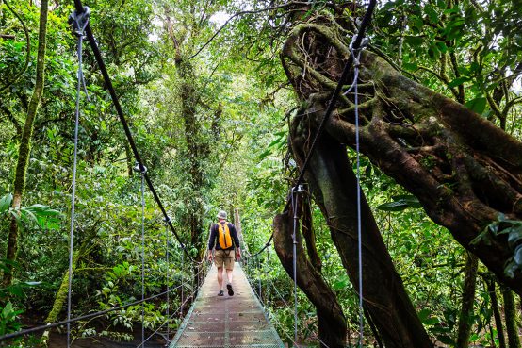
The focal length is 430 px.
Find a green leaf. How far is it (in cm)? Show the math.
Pixel: (400, 204)
Opposite edges: (376, 207), (417, 201)
Apparent span = √((417 − 376)² + (207 − 201)²) = 41 px
Real span ≈ 33.4 cm
Distance from the camera = focal length × real span ÷ apparent span = 430 × 33.4 ÷ 41 = 350.3 cm
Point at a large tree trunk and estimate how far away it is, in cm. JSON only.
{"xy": [326, 328], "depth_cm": 434.0}
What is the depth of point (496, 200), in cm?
265.3
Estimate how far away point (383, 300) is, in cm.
331.9
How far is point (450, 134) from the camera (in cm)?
285.4
